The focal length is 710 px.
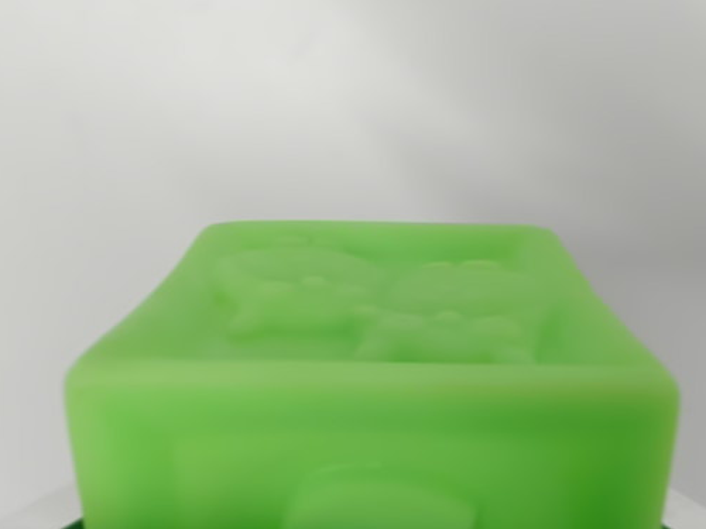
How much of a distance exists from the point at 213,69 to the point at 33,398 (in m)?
0.14

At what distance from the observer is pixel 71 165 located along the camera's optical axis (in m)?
0.24

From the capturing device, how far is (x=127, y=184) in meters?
0.24

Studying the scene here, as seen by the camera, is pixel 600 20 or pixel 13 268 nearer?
pixel 600 20

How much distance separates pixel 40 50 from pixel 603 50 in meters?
0.17

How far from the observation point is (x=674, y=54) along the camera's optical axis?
21.9 centimetres

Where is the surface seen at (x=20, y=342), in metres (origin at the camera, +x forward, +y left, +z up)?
(0.257, 0.115, -0.027)

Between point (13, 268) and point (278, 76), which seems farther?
point (13, 268)

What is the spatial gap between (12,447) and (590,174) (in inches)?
8.94

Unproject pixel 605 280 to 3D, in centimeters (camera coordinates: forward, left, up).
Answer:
(24.2, -8.6, -0.5)

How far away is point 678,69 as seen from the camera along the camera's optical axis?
8.68 inches

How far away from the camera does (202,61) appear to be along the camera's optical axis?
0.23 meters

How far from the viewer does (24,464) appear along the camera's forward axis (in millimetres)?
272

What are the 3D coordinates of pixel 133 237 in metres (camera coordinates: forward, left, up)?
(0.244, 0.073, 0.009)

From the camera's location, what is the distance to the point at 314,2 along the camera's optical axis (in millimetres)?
219

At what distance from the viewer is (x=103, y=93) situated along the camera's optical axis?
0.755 ft

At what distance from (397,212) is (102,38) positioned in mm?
107

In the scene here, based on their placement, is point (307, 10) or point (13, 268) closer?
point (307, 10)

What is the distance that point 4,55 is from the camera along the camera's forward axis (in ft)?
0.75

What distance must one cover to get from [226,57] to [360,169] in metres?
0.06

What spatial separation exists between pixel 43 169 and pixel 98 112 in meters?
0.03
